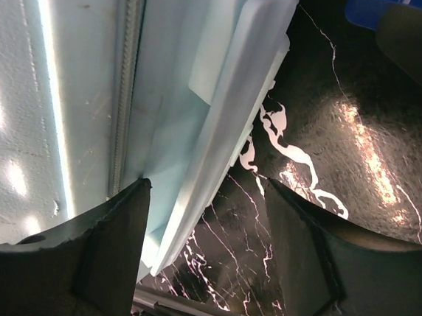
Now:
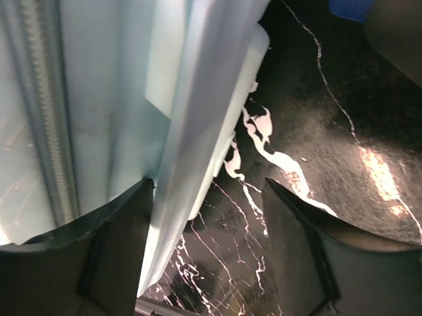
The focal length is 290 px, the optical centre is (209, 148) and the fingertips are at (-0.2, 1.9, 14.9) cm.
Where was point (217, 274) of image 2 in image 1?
[224, 263]
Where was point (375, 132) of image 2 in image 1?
[381, 128]
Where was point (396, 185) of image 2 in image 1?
[399, 177]
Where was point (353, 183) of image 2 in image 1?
[360, 174]
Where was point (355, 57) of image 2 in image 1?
[366, 60]
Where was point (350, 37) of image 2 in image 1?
[363, 43]
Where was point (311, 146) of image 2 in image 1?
[322, 140]
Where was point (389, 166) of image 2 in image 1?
[393, 159]
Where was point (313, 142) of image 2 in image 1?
[325, 136]
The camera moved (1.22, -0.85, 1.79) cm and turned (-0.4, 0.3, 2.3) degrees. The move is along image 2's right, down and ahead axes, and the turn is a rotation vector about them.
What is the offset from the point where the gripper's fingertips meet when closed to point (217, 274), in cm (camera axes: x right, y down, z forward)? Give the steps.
Same point in image 1: (224, 263)
Lens distortion: small
With the camera's turn undone = (224, 263) rotated by (0.4, -0.3, -2.3) degrees = (227, 260)
Disparity in y = 260 - 274 = -14 px
Pixels from centre = 260 - 148 = 112 px
Depth = (focal length · move down - pixels from centre · move ahead) / disparity = (290 · (-0.85) - 112 · 1.79) / (-14) = (-246.5 - 200.48) / (-14) = -446.98 / (-14) = 31.9 cm
Right of the camera = (x - centre x) · depth / focal length = (217 - 209) · 31.9 / 290 = 0.9 cm
Down from the camera = (y - centre y) · depth / focal length = (274 - 148) · 31.9 / 290 = 13.9 cm
From the fingertips = (right, down, depth) - fingertips = (0.9, 13.9, 31.9) - (-0.2, 1.9, 14.9) = (1.1, 12.0, 17.0) cm
Is that point where the fingertips would close? no
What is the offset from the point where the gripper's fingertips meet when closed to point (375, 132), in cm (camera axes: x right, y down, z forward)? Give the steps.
Same point in image 1: (381, 128)
Lens distortion: small
With the camera's turn undone = (381, 128) rotated by (0.4, -0.3, -2.3) degrees = (378, 119)
Disparity in y = 119 - 132 = -13 px
Pixels from centre = 119 - 148 = -29 px
Depth = (focal length · move down - pixels from centre · move ahead) / disparity = (290 · (-0.85) - (-29) · 1.79) / (-13) = (-246.5 - (-51.91)) / (-13) = -194.59 / (-13) = 15.0 cm
Right of the camera = (x - centre x) · depth / focal length = (375 - 209) · 15.0 / 290 = 8.6 cm
Down from the camera = (y - centre y) · depth / focal length = (132 - 148) · 15.0 / 290 = -0.8 cm
From the fingertips = (right, down, depth) - fingertips = (8.6, -0.8, 15.0) - (-0.2, 1.9, 14.9) = (8.8, -2.7, 0.1) cm
Is that point where the fingertips would close? no
